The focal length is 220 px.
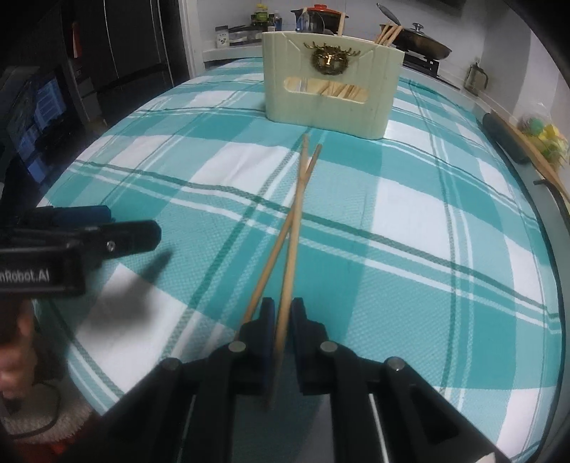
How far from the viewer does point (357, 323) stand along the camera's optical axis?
0.395 ft

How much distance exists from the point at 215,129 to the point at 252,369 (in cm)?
27.8

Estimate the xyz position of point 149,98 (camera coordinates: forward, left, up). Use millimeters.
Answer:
(774, 676, 760)

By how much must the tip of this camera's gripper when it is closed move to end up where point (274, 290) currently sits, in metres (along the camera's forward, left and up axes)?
(0.004, 0.005, 0.009)

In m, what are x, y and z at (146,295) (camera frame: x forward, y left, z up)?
(0.128, 0.093, -0.034)

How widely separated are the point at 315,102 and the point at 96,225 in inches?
9.67

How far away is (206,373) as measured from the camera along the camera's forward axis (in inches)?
2.50

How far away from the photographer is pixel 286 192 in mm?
180

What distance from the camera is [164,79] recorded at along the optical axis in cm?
66.9

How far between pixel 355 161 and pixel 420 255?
0.12 meters

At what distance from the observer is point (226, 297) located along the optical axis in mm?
130

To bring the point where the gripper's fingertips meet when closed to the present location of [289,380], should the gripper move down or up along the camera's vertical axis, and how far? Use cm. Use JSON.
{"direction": "down", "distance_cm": 3.6}

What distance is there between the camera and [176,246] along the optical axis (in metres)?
0.15

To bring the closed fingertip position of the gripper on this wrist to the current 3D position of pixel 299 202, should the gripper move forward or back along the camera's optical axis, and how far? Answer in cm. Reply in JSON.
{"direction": "forward", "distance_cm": 4.3}

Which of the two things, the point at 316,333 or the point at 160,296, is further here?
the point at 160,296

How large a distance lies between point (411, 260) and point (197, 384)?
15.6 cm

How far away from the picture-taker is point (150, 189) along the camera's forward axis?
189 mm

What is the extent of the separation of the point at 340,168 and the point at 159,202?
6.88 inches

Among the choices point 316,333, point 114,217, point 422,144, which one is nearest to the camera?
point 316,333

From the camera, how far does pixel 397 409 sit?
0.05 m

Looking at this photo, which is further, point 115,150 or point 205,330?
point 115,150

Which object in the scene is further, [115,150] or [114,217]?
[115,150]

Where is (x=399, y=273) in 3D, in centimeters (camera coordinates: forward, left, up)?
(13.8, -8.4, -1.9)

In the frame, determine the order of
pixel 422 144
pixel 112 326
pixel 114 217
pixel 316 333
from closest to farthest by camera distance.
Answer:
pixel 316 333 < pixel 112 326 < pixel 114 217 < pixel 422 144

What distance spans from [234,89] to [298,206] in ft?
1.14

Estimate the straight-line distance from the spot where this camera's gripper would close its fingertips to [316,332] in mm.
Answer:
40

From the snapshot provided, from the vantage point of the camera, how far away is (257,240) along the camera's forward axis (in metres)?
0.15
